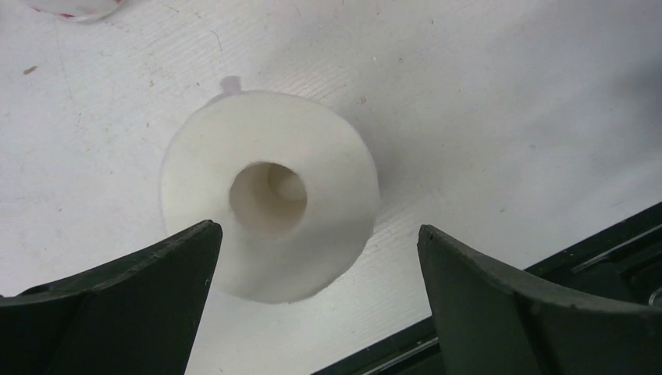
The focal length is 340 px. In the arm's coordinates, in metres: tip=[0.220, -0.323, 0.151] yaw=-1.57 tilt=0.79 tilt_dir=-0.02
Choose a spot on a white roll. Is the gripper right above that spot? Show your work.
White roll: pixel (295, 240)
Where the gripper would land: (318, 221)
Gap right in the picture ≈ -0.012 m
Gap up in the picture ≈ -0.010 m
Picture right, in the arm's axes = (cos(yaw), sin(yaw)) = (cos(-1.57), sin(-1.57)) = (0.001, -1.000)
Picture up, in the arm's axes = (-sin(yaw), cos(yaw)) = (1.000, 0.001)
Move = gap right * picture right + gap up * picture up = -0.012 * (0.001, -1.000) + (-0.010) * (1.000, 0.001) = (-0.010, 0.012) m
New position = tip + move = (0.220, -0.323) + (-0.010, 0.012) = (0.210, -0.311) m
Length of the move = sqrt((-0.010)^2 + 0.012^2) = 0.016 m
Lined up (within 0.02 m)? 0.016 < 0.02, so yes
